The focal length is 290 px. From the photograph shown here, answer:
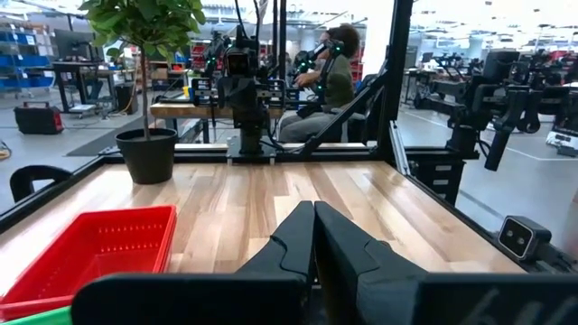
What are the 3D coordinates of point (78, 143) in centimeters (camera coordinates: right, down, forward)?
(-242.8, -23.9, 330.2)

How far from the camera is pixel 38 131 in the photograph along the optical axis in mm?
3528

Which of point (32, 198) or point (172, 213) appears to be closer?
point (172, 213)

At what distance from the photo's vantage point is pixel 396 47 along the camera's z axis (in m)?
0.74

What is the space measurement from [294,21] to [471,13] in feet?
8.70

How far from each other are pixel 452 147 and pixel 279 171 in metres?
0.53

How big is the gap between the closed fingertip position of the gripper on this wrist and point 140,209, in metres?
0.34

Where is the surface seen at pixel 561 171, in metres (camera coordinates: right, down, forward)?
(3.011, 0.079, 3.220)

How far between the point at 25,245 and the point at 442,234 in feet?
2.09

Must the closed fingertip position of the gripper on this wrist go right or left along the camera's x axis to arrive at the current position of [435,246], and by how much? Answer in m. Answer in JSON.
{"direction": "right", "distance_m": 0.211}

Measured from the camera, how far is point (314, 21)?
4284 mm

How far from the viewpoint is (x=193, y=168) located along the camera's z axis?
737 millimetres

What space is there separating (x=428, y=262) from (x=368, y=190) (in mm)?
243

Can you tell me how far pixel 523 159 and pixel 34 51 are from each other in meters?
6.98

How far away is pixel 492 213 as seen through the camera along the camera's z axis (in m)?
2.32

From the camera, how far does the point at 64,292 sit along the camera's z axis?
306 mm

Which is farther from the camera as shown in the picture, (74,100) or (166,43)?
(74,100)

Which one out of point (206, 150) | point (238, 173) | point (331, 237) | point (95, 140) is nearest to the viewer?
point (331, 237)

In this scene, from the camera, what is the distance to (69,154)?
2932 mm

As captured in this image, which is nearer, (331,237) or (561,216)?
(331,237)

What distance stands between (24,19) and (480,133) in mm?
5943

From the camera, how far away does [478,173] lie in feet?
10.24

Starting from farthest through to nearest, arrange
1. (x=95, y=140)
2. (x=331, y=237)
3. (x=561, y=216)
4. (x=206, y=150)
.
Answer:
(x=95, y=140) → (x=561, y=216) → (x=206, y=150) → (x=331, y=237)

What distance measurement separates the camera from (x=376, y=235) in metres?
0.47

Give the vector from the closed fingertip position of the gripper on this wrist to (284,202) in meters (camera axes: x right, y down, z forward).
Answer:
(-0.022, 0.055, 0.465)

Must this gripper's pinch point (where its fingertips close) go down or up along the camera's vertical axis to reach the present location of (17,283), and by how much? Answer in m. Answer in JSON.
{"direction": "down", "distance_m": 0.082}

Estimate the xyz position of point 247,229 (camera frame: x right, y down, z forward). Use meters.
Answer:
(-0.072, 0.106, 0.479)
